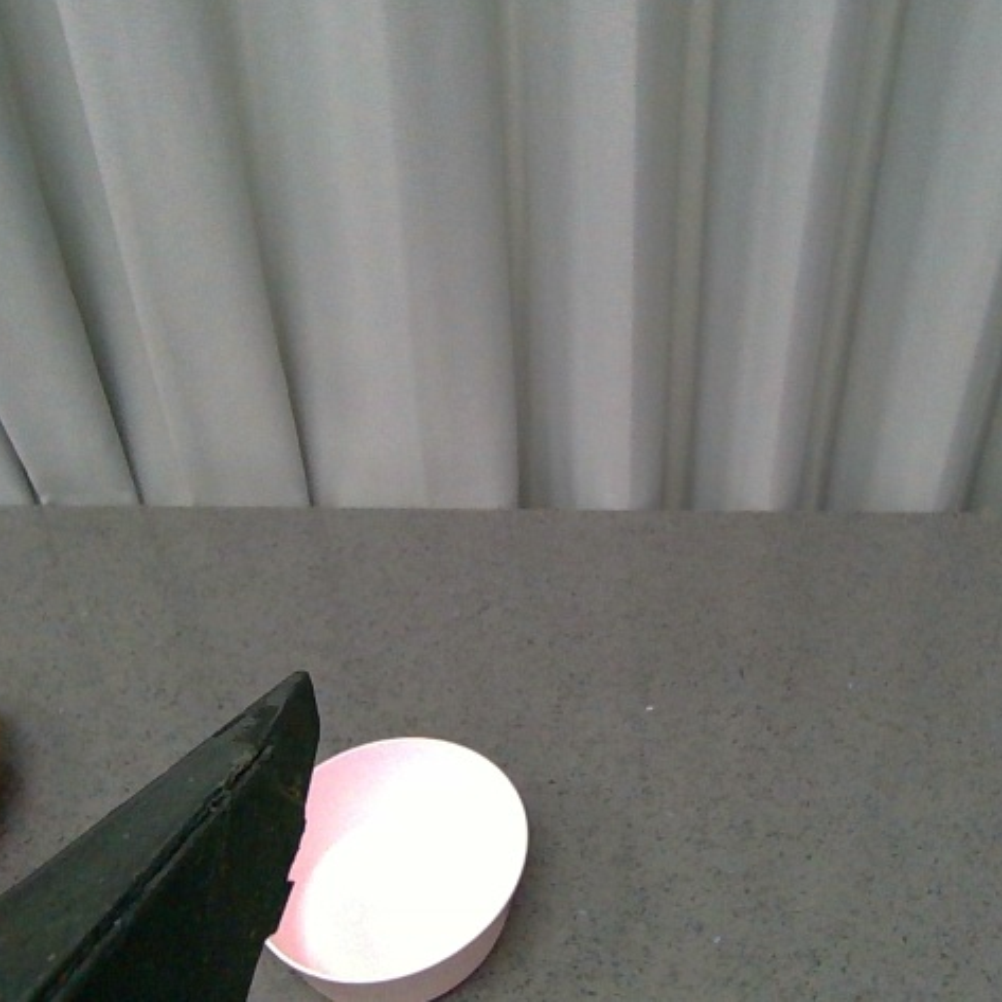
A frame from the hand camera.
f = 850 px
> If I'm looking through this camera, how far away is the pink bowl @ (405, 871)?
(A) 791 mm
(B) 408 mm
(B)
